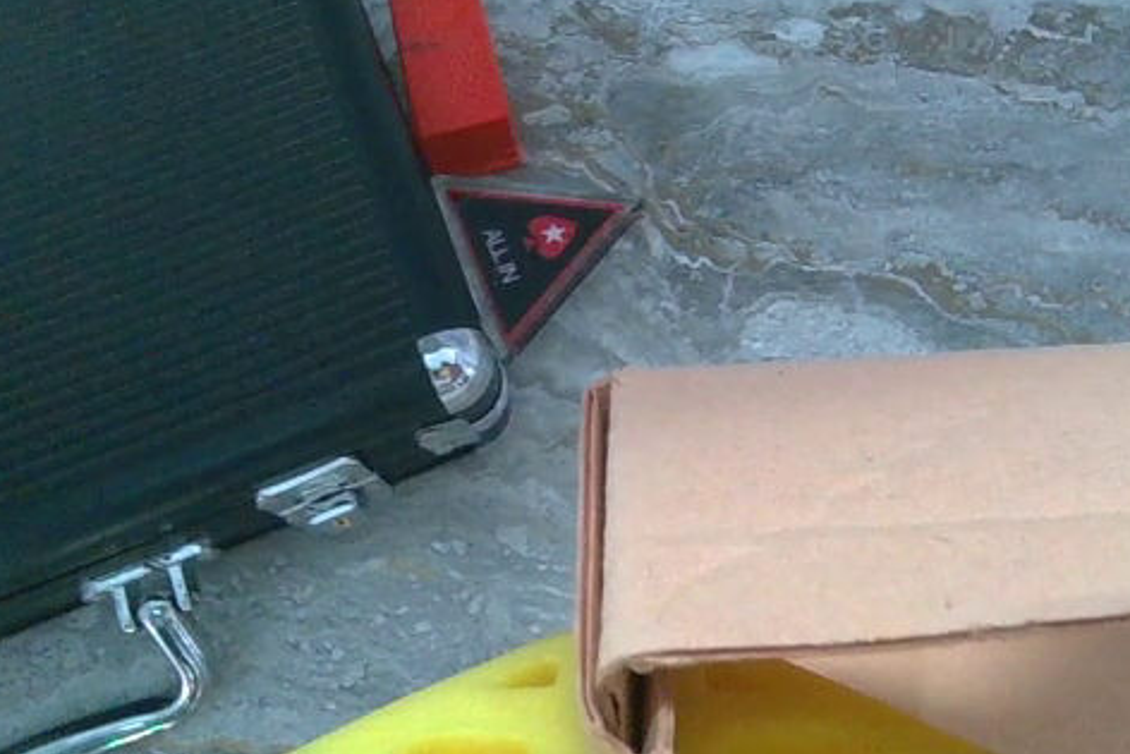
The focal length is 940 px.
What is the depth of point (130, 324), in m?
0.228
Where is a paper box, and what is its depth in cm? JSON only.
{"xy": [1090, 558], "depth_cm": 6.7}
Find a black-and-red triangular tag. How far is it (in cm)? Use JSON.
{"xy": [532, 242], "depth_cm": 29.6}
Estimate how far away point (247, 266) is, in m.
0.232
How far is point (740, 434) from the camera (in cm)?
8.5
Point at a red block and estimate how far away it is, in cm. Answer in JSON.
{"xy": [456, 94], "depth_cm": 29.2}
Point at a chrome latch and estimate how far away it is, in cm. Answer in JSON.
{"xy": [319, 499], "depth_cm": 23.9}
